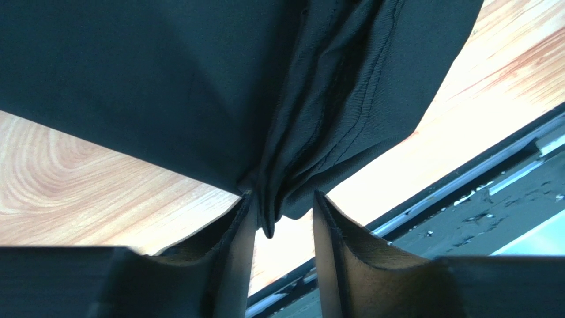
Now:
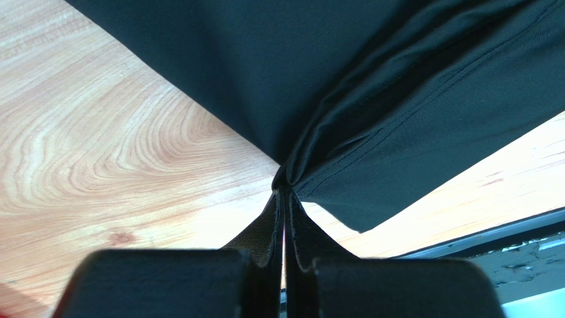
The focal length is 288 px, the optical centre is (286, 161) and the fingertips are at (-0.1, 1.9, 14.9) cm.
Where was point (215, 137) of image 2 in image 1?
[92, 158]
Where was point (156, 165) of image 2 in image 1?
[41, 202]
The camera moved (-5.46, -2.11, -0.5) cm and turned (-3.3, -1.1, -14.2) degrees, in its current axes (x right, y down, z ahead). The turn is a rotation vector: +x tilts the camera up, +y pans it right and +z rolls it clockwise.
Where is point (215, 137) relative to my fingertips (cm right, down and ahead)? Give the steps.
In image 1: (92, 158)
Lens distortion: small
With the camera's turn undone = (92, 158) rotated by (3.3, 1.1, 14.2) degrees = (107, 95)
Parallax in x = 107 − 215 = -108 px
Pixels from centre = 107 − 286 = -179 px
Depth = (focal length × move right − pixels from centre × move ahead) / parallax = (288 × (-5.46) − (-179) × (-0.5)) / (-108) = (-1572.48 − 89.5) / (-108) = -1661.98 / (-108) = 15.4 cm
Right of the camera = (x − centre x) × depth / focal length = (215 − 286) × 15.4 / 288 = -3.8 cm
Down from the camera = (y − centre y) × depth / focal length = (137 − 161) × 15.4 / 288 = -1.3 cm
Offset = (right, down, depth) − fingertips = (-3.8, -1.3, 15.4) − (-0.1, 1.9, 14.9) = (-3.7, -3.2, 0.5) cm
Would closing now pinch that exact spot? no
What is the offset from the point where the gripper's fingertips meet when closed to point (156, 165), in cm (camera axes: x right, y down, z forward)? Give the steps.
In image 1: (41, 202)
Lens distortion: small
With the camera's turn undone = (41, 202) rotated by (3.3, 1.1, 14.2) degrees = (50, 125)
Parallax in x = 50 − 156 = -106 px
Pixels from centre = 50 − 286 = -236 px
Depth = (focal length × move right − pixels from centre × move ahead) / parallax = (288 × (-5.46) − (-236) × (-0.5)) / (-106) = (-1572.48 − 118) / (-106) = -1690.48 / (-106) = 15.9 cm
Right of the camera = (x − centre x) × depth / focal length = (156 − 286) × 15.9 / 288 = -7.2 cm
Down from the camera = (y − centre y) × depth / focal length = (165 − 161) × 15.9 / 288 = 0.2 cm
Offset = (right, down, depth) − fingertips = (-7.2, 0.2, 15.9) − (-0.1, 1.9, 14.9) = (-7.1, -1.7, 1.0) cm
Would closing now pinch that exact spot? no
